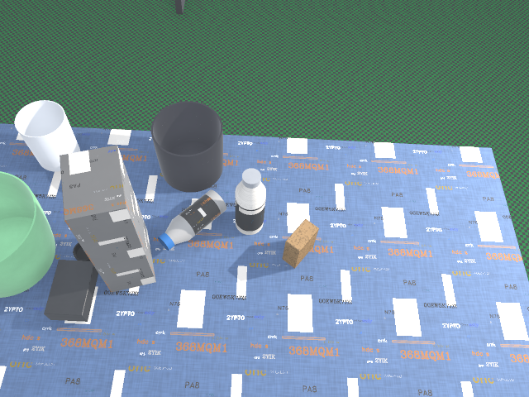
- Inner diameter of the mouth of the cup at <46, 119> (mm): 83 mm
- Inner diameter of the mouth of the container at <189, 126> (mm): 119 mm
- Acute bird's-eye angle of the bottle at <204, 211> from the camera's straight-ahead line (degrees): 40 degrees
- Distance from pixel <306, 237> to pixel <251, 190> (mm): 122 mm
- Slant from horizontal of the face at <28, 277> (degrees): 83 degrees
